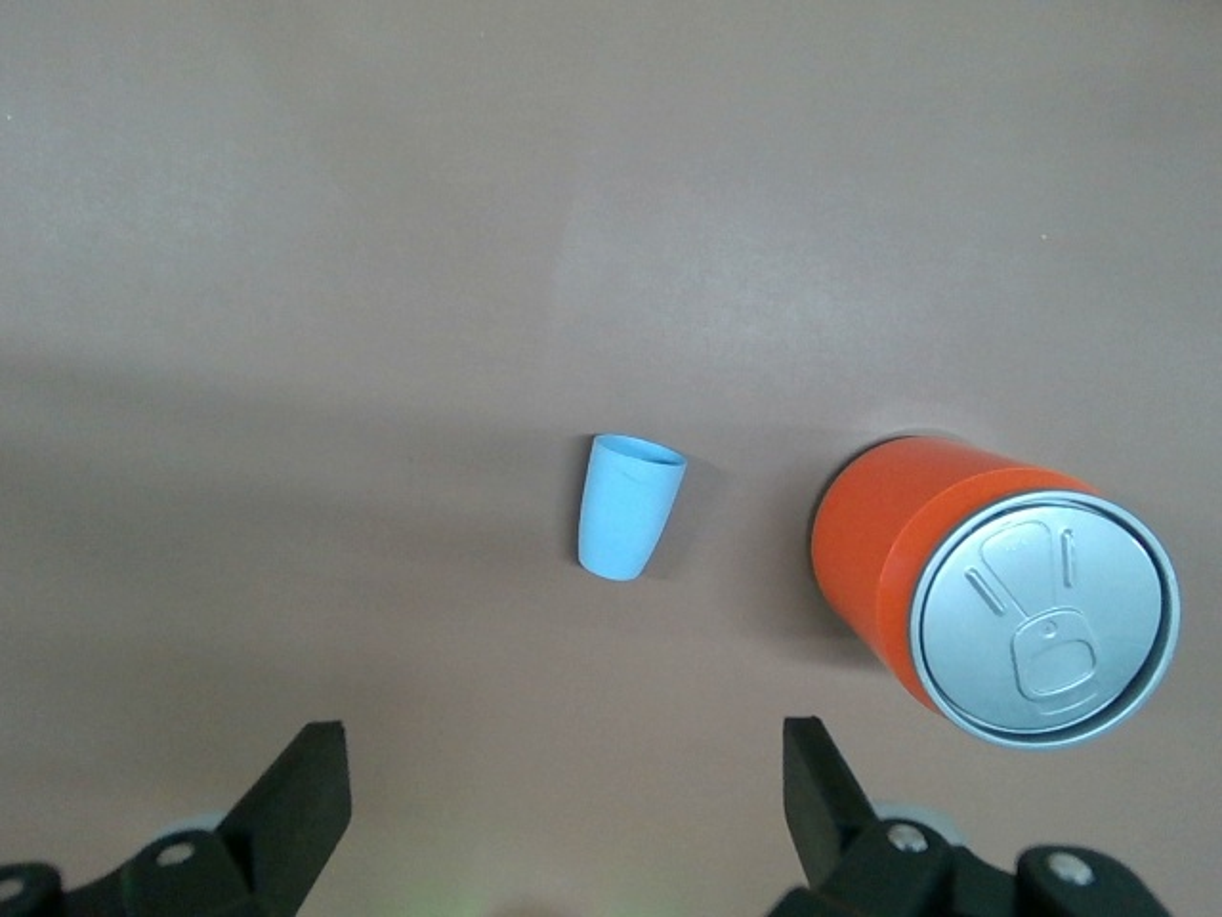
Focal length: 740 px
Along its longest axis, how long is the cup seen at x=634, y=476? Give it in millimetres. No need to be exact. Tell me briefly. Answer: Approximately 119 mm.
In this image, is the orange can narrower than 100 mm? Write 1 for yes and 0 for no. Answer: 0
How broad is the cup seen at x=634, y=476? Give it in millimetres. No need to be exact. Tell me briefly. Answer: About 69 mm, judging by the image.
